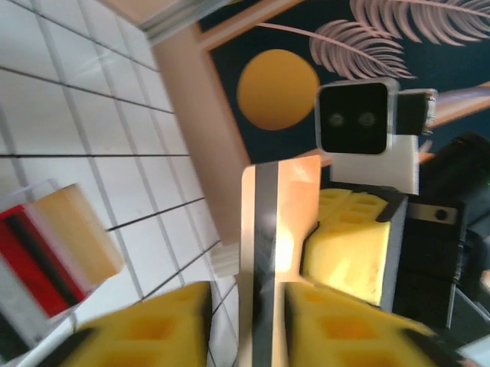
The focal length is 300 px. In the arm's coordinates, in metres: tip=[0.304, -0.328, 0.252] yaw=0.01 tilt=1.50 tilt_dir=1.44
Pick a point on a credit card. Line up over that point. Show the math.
Credit card: at (279, 214)
Spot straight below the gripper: (248, 295)
Error right in the image ≈ -0.015 m (measured in the arm's xy plane; from this camera angle, the point appears right of the landing spot)
Error up in the image ≈ 0.014 m
Image right, in the arm's axes = (cos(yaw), sin(yaw)) = (cos(0.01), sin(0.01)) = (1.000, 0.010)
Image up, in the arm's axes = (-sin(yaw), cos(yaw)) = (-0.010, 1.000)
Move = error right × image right + error up × image up = -0.015 × (1.000, 0.010) + 0.014 × (-0.010, 1.000) = (-0.015, 0.014) m
New position = tip + move = (0.304, -0.328) + (-0.015, 0.014) = (0.289, -0.314) m
Length of the move = √((-0.015)² + 0.014²) = 0.021 m
Lined up before moving (within 0.02 m)? 0.021 ≥ 0.02, so no
